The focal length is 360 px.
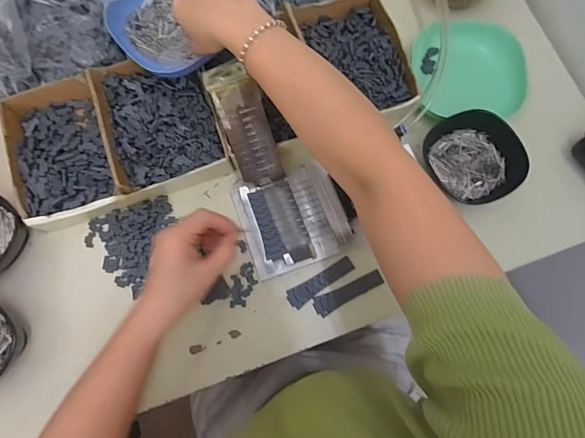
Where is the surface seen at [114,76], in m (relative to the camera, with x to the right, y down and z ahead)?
(-0.218, -0.174, 0.441)

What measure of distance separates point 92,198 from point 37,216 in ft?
0.20

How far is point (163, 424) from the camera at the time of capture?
103.4cm

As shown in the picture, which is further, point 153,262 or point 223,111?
point 223,111

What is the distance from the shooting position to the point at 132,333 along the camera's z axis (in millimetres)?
315

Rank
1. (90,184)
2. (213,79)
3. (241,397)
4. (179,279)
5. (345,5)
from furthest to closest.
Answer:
(241,397) → (345,5) → (90,184) → (213,79) → (179,279)

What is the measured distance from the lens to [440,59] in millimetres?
435

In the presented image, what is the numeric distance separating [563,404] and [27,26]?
2.034ft

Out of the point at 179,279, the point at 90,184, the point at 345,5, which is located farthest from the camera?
the point at 345,5

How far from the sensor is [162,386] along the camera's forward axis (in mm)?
398

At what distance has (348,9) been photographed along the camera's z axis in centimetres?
47.5

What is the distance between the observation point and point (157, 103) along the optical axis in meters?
0.43

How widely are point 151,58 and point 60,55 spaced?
0.370 feet

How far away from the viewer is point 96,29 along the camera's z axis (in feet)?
1.44

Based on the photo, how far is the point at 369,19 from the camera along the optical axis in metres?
0.47

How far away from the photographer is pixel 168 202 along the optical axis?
1.462ft

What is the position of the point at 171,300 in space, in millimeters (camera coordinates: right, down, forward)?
(-108, 73, 322)

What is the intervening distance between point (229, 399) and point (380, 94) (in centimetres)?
47.3

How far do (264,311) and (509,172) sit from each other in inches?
12.89

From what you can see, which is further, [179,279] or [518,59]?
[518,59]

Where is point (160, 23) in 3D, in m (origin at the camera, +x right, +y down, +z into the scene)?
(-0.162, -0.240, 0.442)

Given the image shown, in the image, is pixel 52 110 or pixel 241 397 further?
pixel 241 397

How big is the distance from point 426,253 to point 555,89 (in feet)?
1.22
